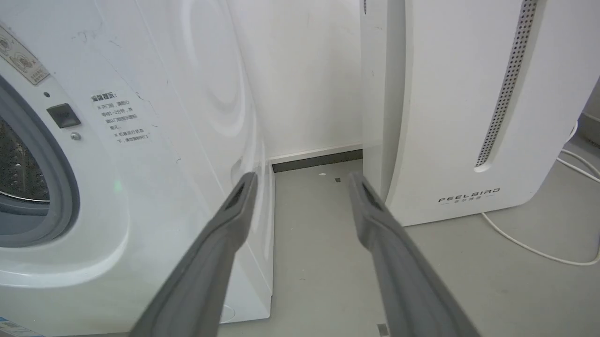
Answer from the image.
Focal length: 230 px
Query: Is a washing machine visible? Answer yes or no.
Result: Yes
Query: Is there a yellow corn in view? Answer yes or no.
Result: No
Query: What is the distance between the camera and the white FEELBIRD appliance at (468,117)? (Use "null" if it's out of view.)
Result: 39.1 cm
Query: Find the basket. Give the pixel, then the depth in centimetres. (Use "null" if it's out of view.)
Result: null
